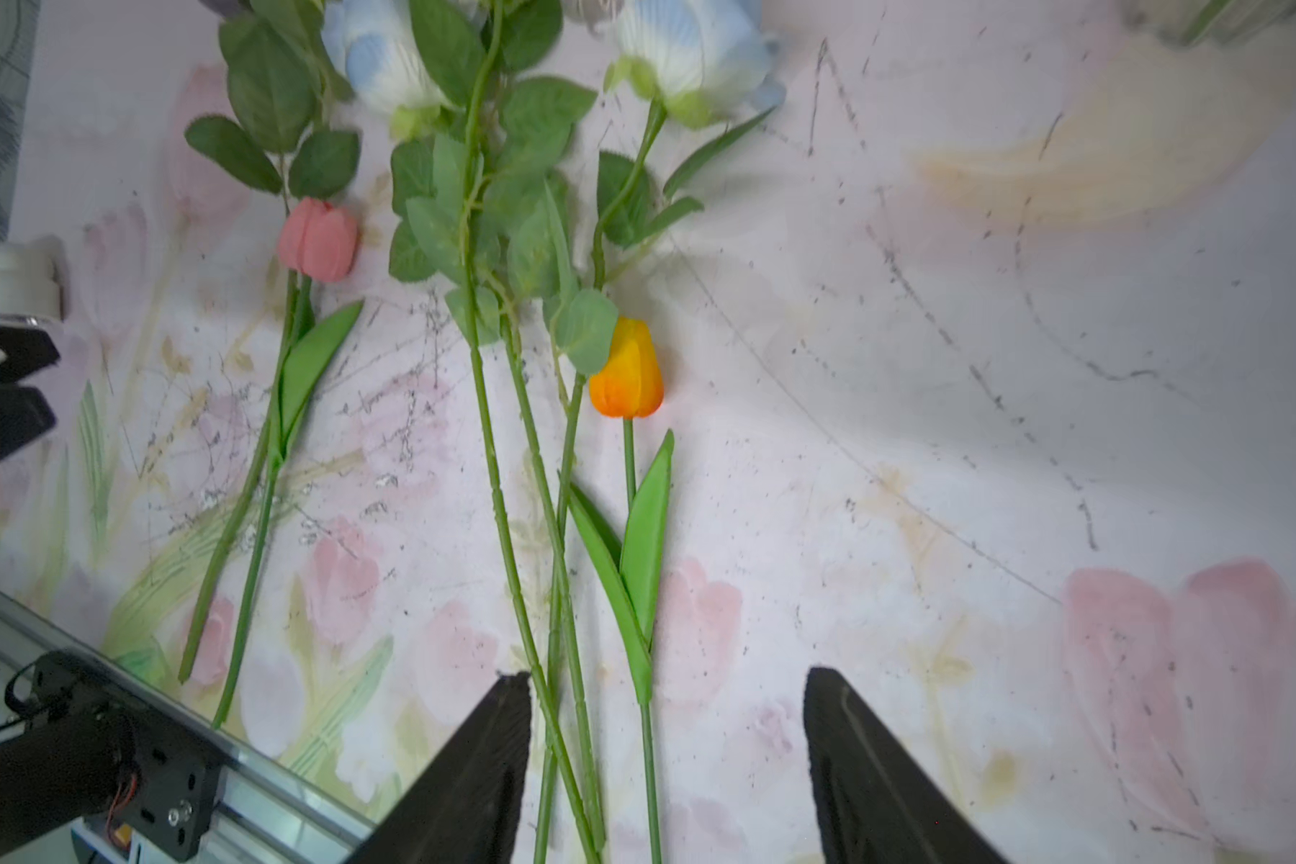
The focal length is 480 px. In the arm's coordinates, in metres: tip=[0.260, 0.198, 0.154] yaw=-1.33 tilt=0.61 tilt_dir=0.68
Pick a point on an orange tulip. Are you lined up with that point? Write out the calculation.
Orange tulip: pixel (626, 371)
Where the gripper would land if lowered vertically: (749, 562)
Offset right in the image ≈ -0.051 m
Offset up in the image ≈ 0.082 m
Image right, in the arm's axes = (cos(yaw), sin(yaw)) = (cos(-1.33), sin(-1.33)) = (0.238, -0.971)
Image up, in the arm's axes = (-sin(yaw), cos(yaw)) = (0.971, 0.238)
Move = offset right × image right + offset up × image up = -0.051 × (0.238, -0.971) + 0.082 × (0.971, 0.238) = (0.067, 0.069) m
Target = tip + move = (0.260, 0.198) + (0.067, 0.069) = (0.327, 0.267) m
Distance to move = √(0.067² + 0.069²) = 0.096 m
Lined up (within 0.02 m)? 0.096 ≥ 0.02, so no
